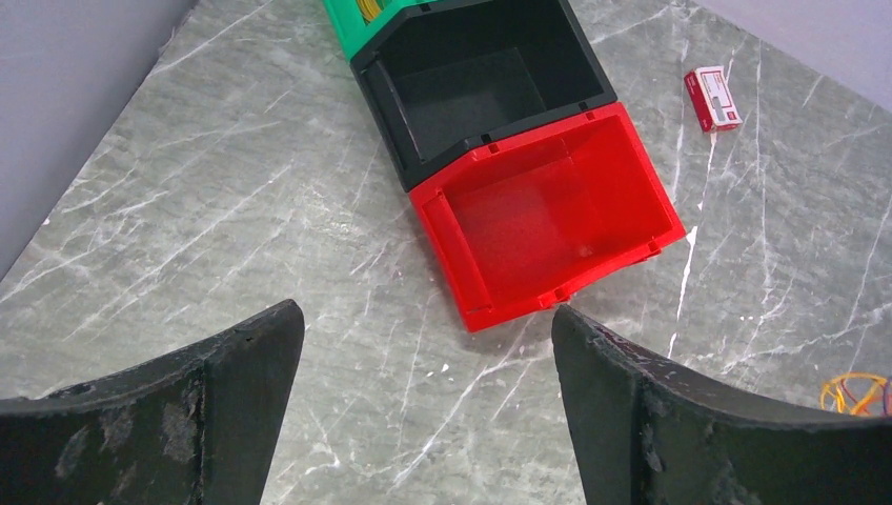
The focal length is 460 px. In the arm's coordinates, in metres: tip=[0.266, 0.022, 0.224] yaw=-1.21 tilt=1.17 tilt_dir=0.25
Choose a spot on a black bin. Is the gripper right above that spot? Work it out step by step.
Black bin: pixel (378, 96)
Going straight down, the gripper lands at: (369, 349)
Error right in the image ≈ -0.007 m
Error up in the image ≈ 0.197 m
Image right, in the arm's axes = (cos(yaw), sin(yaw)) = (cos(-1.21), sin(-1.21)) = (0.353, -0.936)
Image up, in the arm's axes = (-sin(yaw), cos(yaw)) = (0.936, 0.353)
Move = error right · image right + error up · image up = -0.007 · (0.353, -0.936) + 0.197 · (0.936, 0.353) = (0.182, 0.076) m
Goal = tip + move = (0.266, 0.022) + (0.182, 0.076) = (0.448, 0.098) m
Distance to move = √(0.182² + 0.076²) = 0.197 m
Lined up (within 0.02 m)? 0.197 ≥ 0.02, so no
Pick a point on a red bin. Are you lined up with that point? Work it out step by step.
Red bin: pixel (437, 216)
Going straight down, the gripper lands at: (369, 349)
Error right in the image ≈ 0.042 m
Error up in the image ≈ 0.097 m
Image right, in the arm's axes = (cos(yaw), sin(yaw)) = (cos(-1.21), sin(-1.21)) = (0.353, -0.936)
Image up, in the arm's axes = (-sin(yaw), cos(yaw)) = (0.936, 0.353)
Move = error right · image right + error up · image up = 0.042 · (0.353, -0.936) + 0.097 · (0.936, 0.353) = (0.106, -0.005) m
Goal = tip + move = (0.266, 0.022) + (0.106, -0.005) = (0.372, 0.017) m
Distance to move = √(0.106² + (-0.005)²) = 0.106 m
Lined up (within 0.02 m)? 0.106 ≥ 0.02, so no
